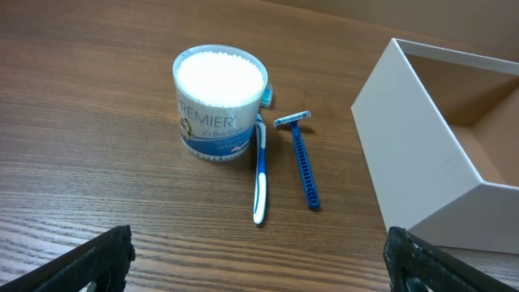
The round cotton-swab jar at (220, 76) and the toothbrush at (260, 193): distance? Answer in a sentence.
It's about 10.6 cm.
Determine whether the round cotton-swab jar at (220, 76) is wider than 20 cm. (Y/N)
N.
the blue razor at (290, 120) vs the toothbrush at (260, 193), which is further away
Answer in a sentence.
My answer is the blue razor.
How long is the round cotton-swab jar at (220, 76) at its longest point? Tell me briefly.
Maybe 10.7 cm.
